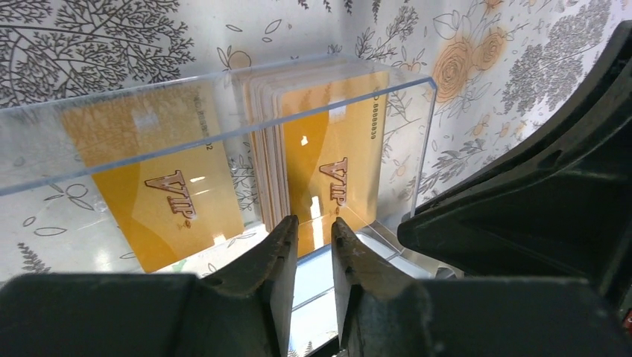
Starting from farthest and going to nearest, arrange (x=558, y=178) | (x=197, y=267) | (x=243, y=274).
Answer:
(x=197, y=267)
(x=558, y=178)
(x=243, y=274)

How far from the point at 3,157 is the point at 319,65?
128mm

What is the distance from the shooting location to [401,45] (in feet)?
0.613

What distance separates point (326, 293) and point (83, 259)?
17.8cm

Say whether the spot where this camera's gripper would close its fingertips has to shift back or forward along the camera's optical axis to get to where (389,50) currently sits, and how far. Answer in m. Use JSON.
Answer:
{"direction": "forward", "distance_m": 0.034}

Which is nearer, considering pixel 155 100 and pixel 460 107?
pixel 155 100

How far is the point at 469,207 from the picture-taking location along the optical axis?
13.2cm

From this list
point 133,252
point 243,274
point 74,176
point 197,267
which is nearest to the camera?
point 243,274

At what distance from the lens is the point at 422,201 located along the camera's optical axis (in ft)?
0.930

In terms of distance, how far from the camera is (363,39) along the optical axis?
171 mm

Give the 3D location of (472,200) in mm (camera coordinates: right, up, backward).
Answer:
(64, -8, -130)

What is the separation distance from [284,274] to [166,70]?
3.69 inches

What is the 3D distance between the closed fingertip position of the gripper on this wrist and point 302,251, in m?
0.024

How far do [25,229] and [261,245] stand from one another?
0.101 meters

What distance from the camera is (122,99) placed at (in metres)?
0.123

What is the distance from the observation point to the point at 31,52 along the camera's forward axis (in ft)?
0.341

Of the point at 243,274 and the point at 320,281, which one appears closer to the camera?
the point at 243,274

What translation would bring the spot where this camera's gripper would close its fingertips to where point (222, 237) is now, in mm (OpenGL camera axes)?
(-51, -12, -28)

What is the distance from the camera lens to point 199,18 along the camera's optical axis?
125 millimetres

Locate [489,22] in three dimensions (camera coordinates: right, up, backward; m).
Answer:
(0.119, 0.111, -0.219)

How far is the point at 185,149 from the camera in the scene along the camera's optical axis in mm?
141

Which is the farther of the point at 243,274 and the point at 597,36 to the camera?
the point at 597,36

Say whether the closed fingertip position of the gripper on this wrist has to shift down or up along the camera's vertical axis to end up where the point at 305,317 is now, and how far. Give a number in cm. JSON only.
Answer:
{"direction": "down", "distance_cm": 9.5}

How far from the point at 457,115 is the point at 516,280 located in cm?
24.2

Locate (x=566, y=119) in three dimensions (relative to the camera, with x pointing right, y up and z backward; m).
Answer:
(0.093, 0.023, -0.118)

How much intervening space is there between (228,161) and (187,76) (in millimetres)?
45

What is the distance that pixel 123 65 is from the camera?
119mm
